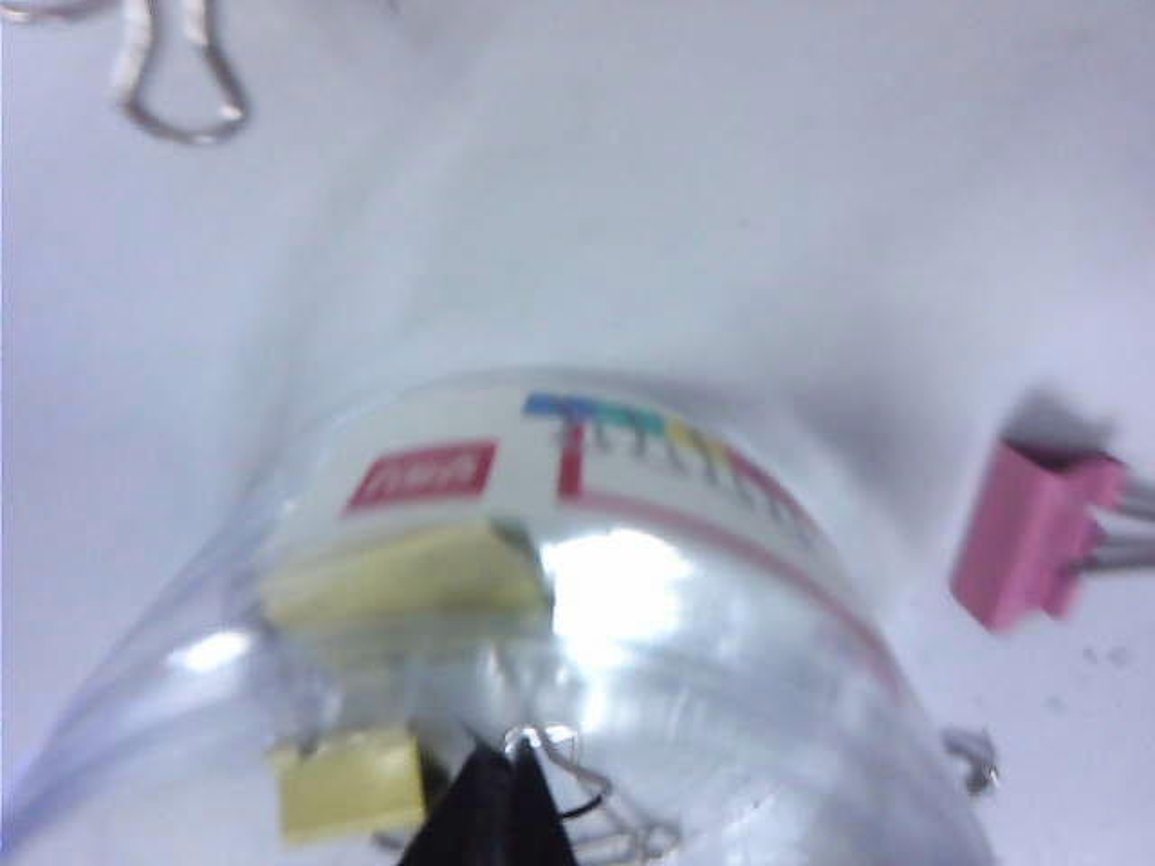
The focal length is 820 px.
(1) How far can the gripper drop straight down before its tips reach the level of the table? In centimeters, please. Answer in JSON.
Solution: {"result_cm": 3.4}
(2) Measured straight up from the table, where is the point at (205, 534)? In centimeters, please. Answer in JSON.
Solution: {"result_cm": 0.0}
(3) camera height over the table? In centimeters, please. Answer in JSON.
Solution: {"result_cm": 10.7}
